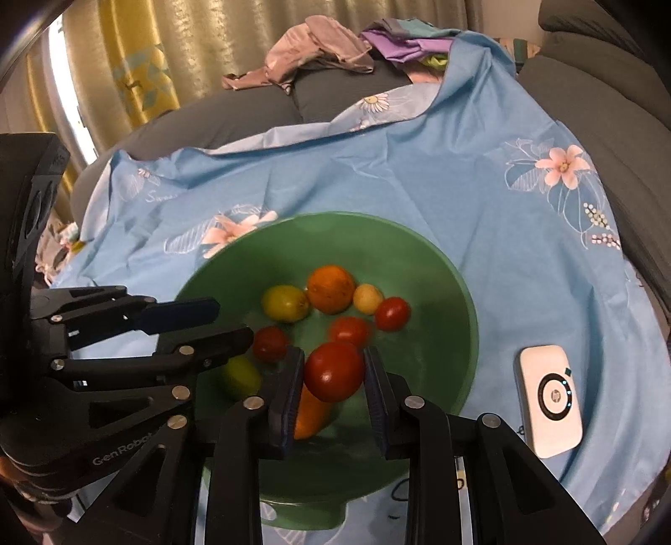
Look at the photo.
Operator: Depth to the green bowl at <461, 302>, please.
Robot: 132 millimetres
Operator: From the camera, how far is the red tomato at <334, 371>?
Robot: 104 millimetres
Operator: is the blue cloth at <420, 176> nearer to camera compared to the point at <404, 76>
Robot: yes
Operator: Which of the two, the point at <206, 89> or the point at <357, 191>, is further from the camera?
Robot: the point at <206, 89>
Operator: Give the depth of the point at <145, 117> relative to the camera.
Robot: 640 millimetres
Operator: How much distance separates the camera from the point at <383, 161>?
Robot: 403 millimetres
Operator: The point at <339, 390> — depth?
Robot: 104 millimetres
Operator: Estimate how far from the lens the point at <440, 99> is.
Robot: 380 millimetres
